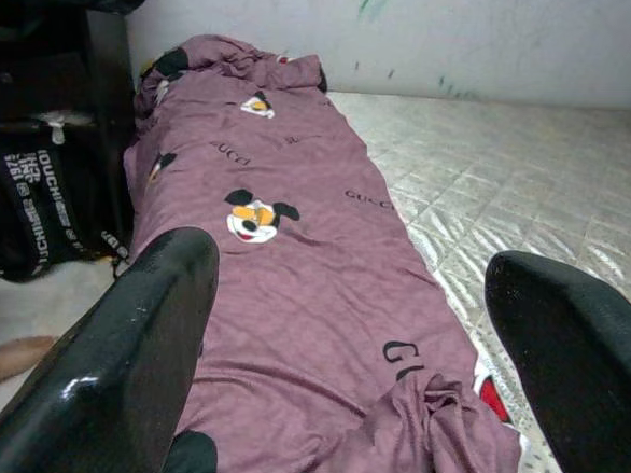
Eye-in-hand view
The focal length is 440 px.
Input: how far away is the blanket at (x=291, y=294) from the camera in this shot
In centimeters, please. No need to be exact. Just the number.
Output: 61
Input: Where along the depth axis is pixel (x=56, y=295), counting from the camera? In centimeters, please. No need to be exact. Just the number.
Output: 110
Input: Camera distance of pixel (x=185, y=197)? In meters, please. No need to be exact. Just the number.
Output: 0.79
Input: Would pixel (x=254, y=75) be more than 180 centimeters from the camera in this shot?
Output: No.
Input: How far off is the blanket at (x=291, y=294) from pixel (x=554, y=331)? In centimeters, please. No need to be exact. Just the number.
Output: 55
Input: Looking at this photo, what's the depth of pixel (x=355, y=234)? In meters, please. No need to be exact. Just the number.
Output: 0.74
